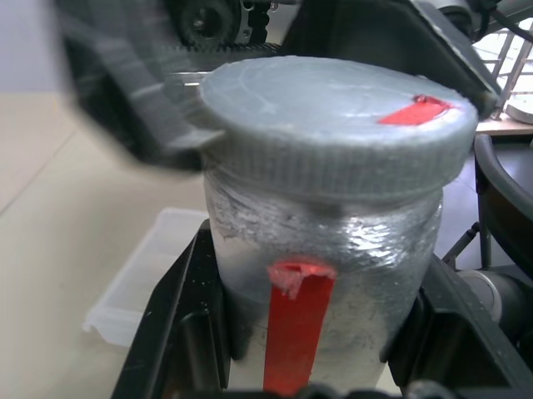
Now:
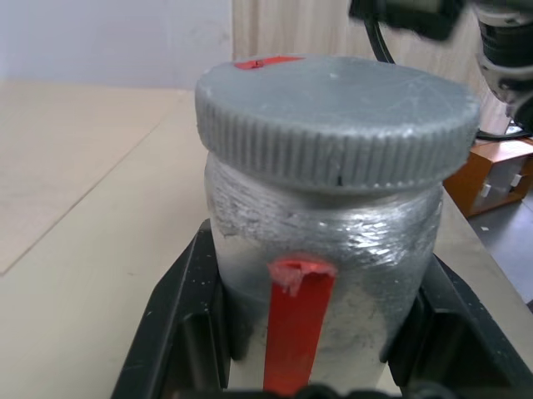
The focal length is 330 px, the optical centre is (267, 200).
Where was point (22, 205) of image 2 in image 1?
out of view
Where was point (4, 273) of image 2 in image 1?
out of view
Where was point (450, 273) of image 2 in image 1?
on the gripper
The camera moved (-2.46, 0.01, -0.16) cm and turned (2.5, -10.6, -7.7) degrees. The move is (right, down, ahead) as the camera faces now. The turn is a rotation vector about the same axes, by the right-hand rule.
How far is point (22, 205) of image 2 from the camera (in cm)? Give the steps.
In image 1: out of view, so can't triangulate
Depth by eye: about 28.7 cm
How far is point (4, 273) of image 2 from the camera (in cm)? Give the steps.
In image 1: out of view, so can't triangulate
Depth by eye: about 21.8 cm
